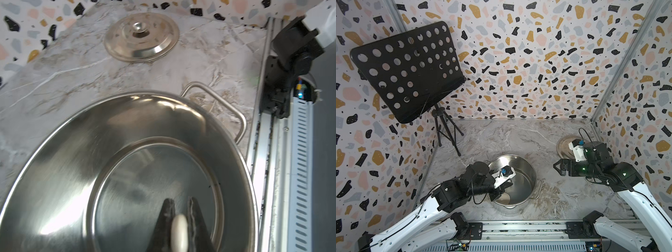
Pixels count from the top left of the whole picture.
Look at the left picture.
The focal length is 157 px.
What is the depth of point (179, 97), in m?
0.22
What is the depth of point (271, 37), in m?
0.54
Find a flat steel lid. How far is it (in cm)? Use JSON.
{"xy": [141, 36], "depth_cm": 53.0}
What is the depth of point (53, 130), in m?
0.20
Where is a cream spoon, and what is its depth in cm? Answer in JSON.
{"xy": [179, 231], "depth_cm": 7.4}
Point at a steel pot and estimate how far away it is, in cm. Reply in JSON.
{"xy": [62, 180], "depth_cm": 22.6}
